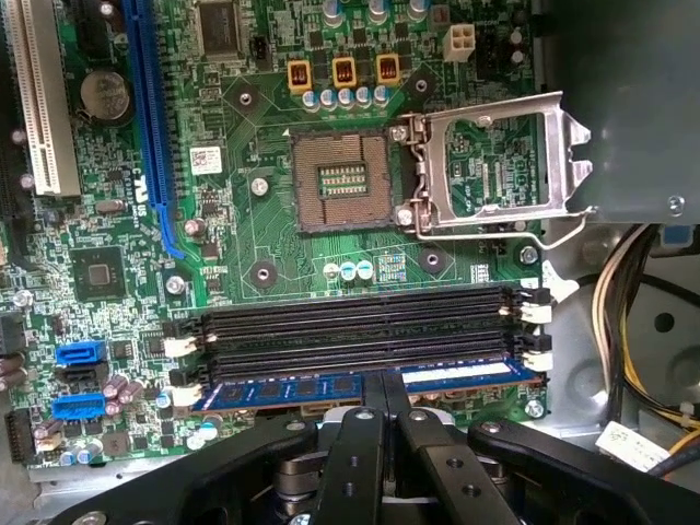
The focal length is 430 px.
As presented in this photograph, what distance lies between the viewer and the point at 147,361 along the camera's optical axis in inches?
7.63

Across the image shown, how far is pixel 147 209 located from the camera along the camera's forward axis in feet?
0.613

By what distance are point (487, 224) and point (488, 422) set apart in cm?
9.9

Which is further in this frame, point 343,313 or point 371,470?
point 343,313

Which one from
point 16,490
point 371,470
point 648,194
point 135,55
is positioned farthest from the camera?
point 16,490

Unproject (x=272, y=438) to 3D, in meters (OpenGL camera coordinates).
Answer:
(-0.019, -0.041, -0.105)

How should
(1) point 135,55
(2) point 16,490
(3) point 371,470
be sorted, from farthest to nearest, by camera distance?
(2) point 16,490, (1) point 135,55, (3) point 371,470

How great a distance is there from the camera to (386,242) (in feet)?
0.626

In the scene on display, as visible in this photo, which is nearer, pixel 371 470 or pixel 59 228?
pixel 371 470

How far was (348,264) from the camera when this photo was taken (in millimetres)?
190

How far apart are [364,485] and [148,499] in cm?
4.0

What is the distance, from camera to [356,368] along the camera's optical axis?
7.46 inches

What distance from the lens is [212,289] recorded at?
0.190 metres

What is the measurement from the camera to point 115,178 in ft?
0.602

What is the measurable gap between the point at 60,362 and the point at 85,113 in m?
0.106

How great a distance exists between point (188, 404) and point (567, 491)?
142mm

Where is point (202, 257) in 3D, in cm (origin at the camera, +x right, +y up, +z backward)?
(-6.5, 0.4, -18.9)

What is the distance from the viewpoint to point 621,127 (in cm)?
14.6

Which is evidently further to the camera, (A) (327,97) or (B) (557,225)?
(B) (557,225)

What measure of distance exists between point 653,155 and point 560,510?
10.8 centimetres

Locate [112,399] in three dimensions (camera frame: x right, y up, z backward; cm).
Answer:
(-10.8, -6.0, -19.3)

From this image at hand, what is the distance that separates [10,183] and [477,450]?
0.204 meters

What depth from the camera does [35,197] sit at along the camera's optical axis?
0.601 feet
